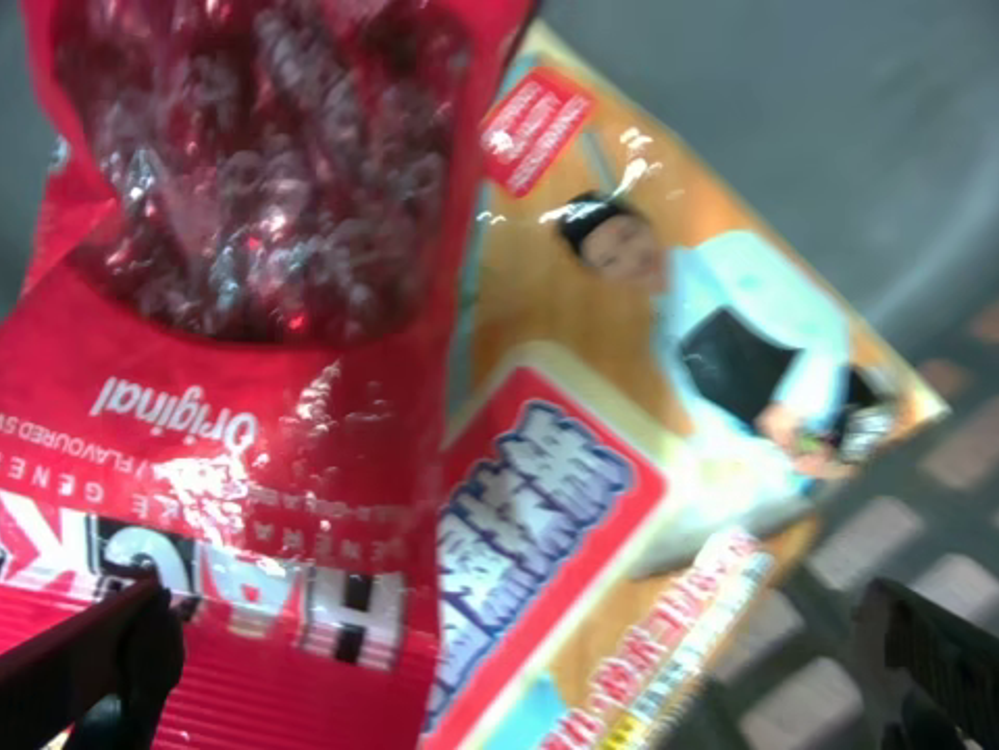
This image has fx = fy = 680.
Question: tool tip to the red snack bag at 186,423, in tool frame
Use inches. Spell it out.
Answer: left: two inches / up: zero inches / forward: one inch

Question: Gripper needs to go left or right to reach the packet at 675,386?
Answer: right

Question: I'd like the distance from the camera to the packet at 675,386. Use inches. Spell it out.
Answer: six inches

